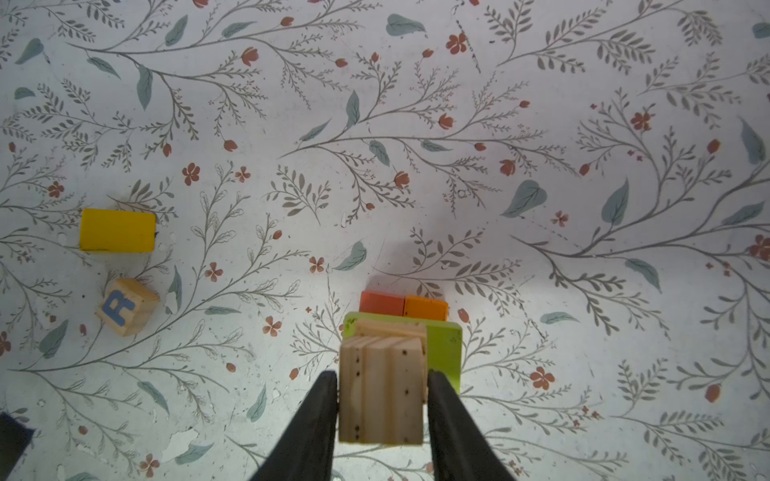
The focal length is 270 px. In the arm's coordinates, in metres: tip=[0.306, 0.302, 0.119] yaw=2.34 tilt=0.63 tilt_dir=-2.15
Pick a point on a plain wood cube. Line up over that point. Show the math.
Plain wood cube: at (129, 303)
Spot straight below the gripper: (379, 387)
Error right in the picture ≈ -0.202 m
Error up in the picture ≈ 0.017 m
Picture right, in the arm's axes = (cos(yaw), sin(yaw)) = (cos(2.34), sin(2.34)) = (-0.696, 0.718)
Picture up, in the arm's axes = (-sin(yaw), cos(yaw)) = (-0.718, -0.696)
Move = error right × picture right + error up × picture up = -0.202 × (-0.696, 0.718) + 0.017 × (-0.718, -0.696) = (0.128, -0.157) m
New position = tip + move = (0.306, 0.302) + (0.128, -0.157) = (0.434, 0.145) m
Distance to move = √(0.128² + (-0.157)²) = 0.203 m
Already lined up (within 0.02 m)? 0.203 ≥ 0.02, so no
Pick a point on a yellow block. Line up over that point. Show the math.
Yellow block: at (113, 231)
Spot straight below the gripper: (379, 387)
Error right in the picture ≈ -0.216 m
Error up in the picture ≈ 0.067 m
Picture right, in the arm's axes = (cos(yaw), sin(yaw)) = (cos(2.34), sin(2.34)) = (-0.696, 0.718)
Picture up, in the arm's axes = (-sin(yaw), cos(yaw)) = (-0.718, -0.696)
Move = error right × picture right + error up × picture up = -0.216 × (-0.696, 0.718) + 0.067 × (-0.718, -0.696) = (0.102, -0.202) m
New position = tip + move = (0.306, 0.302) + (0.102, -0.202) = (0.408, 0.100) m
Distance to move = √(0.102² + (-0.202)²) = 0.226 m
Already lined up (within 0.02 m)? 0.226 ≥ 0.02, so no
